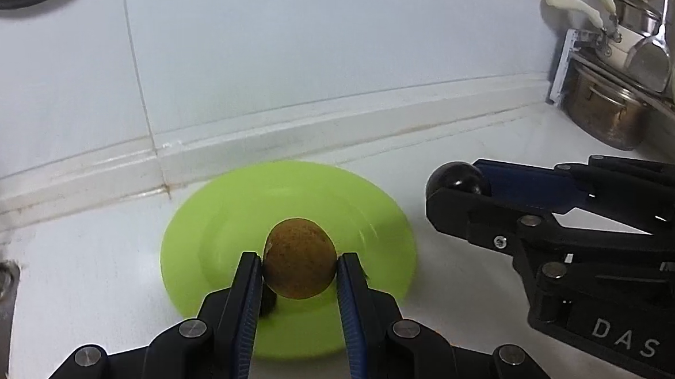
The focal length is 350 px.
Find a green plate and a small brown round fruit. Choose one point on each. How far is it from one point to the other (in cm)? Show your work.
Green plate: pixel (231, 217), depth ≈ 33.3 cm
Small brown round fruit: pixel (301, 259), depth ≈ 11.6 cm
Gap across the image ≈ 6.7 cm
Depth gap = 33.3 − 11.6 = 21.7 cm
Total distance = √(gap across the image² + depth gap²) = √(6.7² + 21.7²) = 22.7 cm
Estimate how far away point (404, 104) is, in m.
0.450
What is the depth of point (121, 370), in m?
0.068
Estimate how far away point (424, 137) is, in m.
0.468
